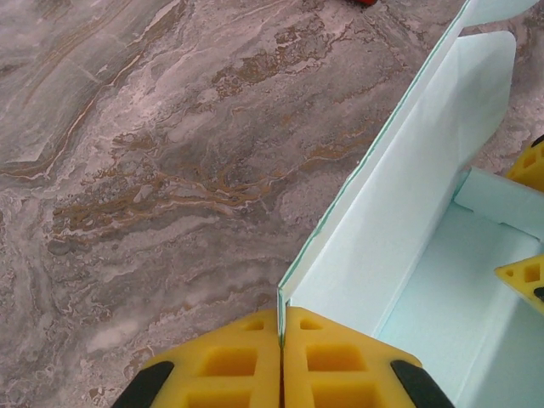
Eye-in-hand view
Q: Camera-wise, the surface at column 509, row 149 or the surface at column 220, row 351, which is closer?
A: The surface at column 220, row 351.
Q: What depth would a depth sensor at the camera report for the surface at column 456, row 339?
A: 9 in.
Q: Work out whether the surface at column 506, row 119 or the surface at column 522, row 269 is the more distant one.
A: The surface at column 506, row 119.
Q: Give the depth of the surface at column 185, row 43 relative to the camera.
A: 11 in.
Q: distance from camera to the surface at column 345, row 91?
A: 11 in.
